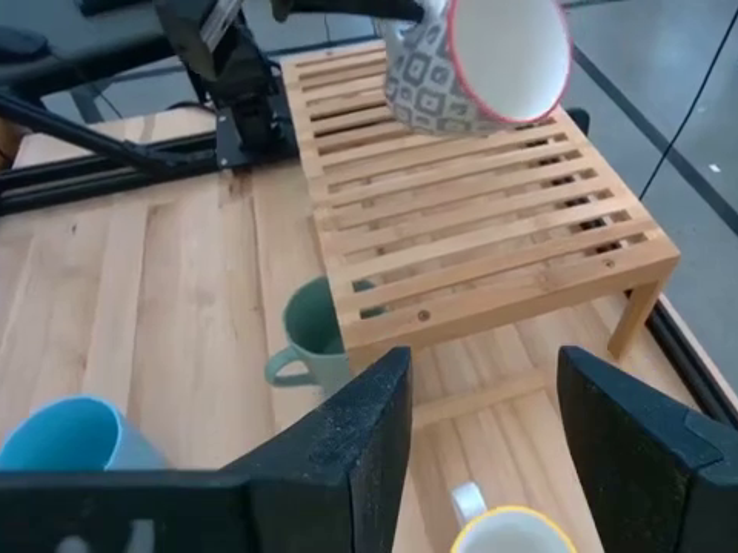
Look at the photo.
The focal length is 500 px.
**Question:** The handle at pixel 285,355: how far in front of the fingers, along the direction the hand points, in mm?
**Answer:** around 277 millimeters

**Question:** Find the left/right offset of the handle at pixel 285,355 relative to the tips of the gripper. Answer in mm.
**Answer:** left 146 millimeters

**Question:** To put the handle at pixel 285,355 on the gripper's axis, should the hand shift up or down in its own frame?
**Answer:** down

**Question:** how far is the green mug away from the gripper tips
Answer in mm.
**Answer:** around 374 millimeters

